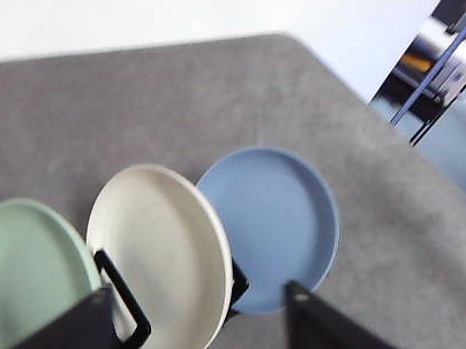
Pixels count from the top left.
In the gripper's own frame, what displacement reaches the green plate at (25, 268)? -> 6.2 inches to the left; 6.2 inches down; 11.9 inches forward.
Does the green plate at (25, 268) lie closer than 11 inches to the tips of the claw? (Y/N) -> N.
